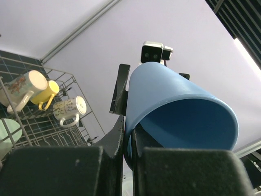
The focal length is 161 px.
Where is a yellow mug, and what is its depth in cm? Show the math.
Position in the image: (51, 91)
Edge pixels: (38, 105), (57, 83)
Apparent size = √((57 − 38)² + (105 − 83)²) = 29 px
Actual size ≈ 11.5 cm
Depth = focal length × actual size ÷ apparent size = 161 × 11.5 ÷ 29 = 63.8 cm
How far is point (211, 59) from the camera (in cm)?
78.0
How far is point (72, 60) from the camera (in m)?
0.959
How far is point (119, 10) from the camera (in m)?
0.881
